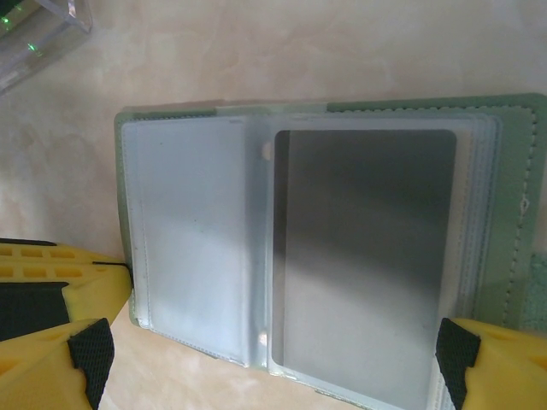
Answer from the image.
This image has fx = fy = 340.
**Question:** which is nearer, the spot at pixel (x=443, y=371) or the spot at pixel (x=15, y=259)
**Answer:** spot at pixel (x=443, y=371)

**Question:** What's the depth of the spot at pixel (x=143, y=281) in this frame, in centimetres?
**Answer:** 15.4

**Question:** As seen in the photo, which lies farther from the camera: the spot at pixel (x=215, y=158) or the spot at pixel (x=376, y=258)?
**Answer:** spot at pixel (x=215, y=158)

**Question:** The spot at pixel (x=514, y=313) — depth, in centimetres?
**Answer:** 9.2

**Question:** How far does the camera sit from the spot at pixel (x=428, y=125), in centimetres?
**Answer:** 9.5

